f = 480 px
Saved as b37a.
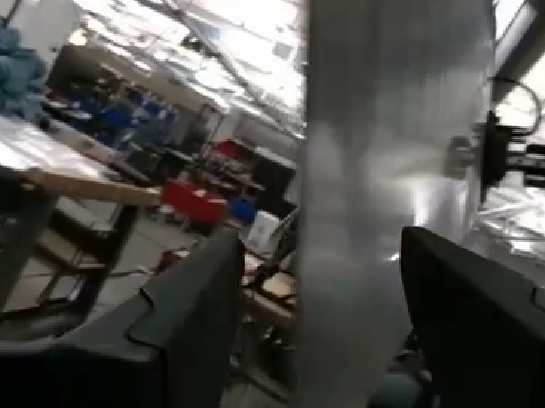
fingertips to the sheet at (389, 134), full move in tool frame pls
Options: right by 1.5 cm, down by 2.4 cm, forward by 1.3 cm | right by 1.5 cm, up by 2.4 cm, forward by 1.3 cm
right by 1.5 cm, up by 2.4 cm, forward by 1.3 cm
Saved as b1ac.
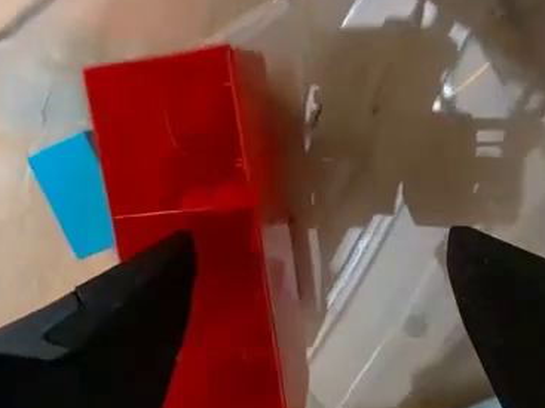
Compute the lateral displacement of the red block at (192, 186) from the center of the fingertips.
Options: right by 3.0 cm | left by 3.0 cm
left by 3.0 cm
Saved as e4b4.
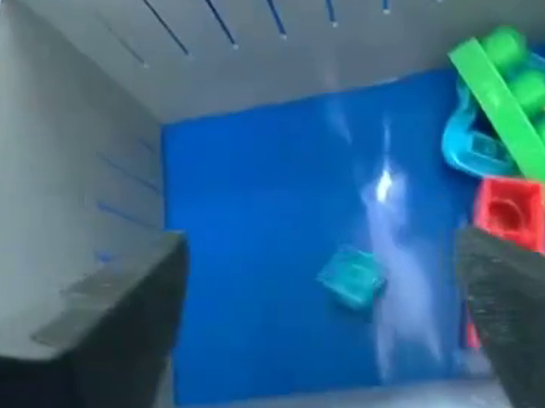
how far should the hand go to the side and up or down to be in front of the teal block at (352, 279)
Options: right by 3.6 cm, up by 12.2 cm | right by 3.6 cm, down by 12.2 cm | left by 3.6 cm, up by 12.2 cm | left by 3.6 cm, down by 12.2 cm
right by 3.6 cm, down by 12.2 cm
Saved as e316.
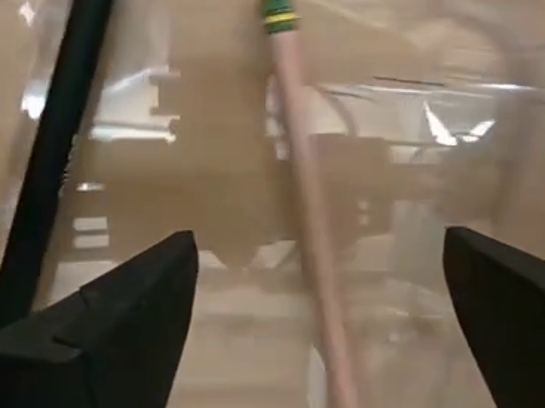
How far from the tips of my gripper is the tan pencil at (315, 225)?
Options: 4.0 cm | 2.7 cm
4.0 cm
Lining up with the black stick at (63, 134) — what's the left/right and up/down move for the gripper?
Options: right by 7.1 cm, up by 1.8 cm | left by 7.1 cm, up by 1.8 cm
left by 7.1 cm, up by 1.8 cm
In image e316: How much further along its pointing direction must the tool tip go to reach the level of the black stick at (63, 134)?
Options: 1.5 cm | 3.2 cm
3.2 cm
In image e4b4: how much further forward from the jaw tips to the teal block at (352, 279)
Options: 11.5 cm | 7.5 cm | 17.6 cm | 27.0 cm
17.6 cm
